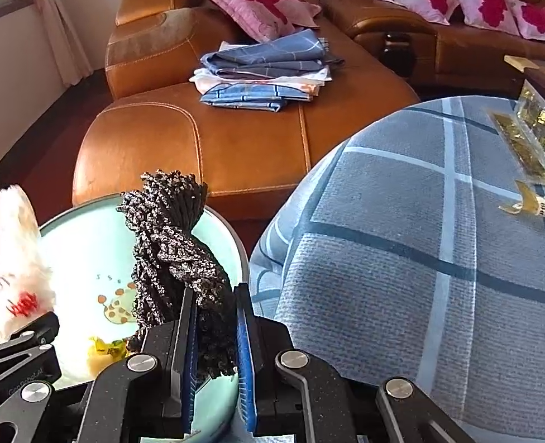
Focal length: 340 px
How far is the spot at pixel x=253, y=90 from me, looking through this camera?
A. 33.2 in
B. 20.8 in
A
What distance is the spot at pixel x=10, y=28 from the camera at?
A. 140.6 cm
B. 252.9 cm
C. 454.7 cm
A
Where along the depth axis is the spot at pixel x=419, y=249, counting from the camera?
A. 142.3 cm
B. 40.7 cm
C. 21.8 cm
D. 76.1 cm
C
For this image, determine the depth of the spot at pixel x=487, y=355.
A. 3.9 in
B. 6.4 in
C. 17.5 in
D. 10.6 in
B
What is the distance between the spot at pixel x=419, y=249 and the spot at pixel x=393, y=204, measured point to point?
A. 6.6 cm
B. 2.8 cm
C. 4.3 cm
C
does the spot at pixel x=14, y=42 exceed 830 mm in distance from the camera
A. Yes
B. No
A
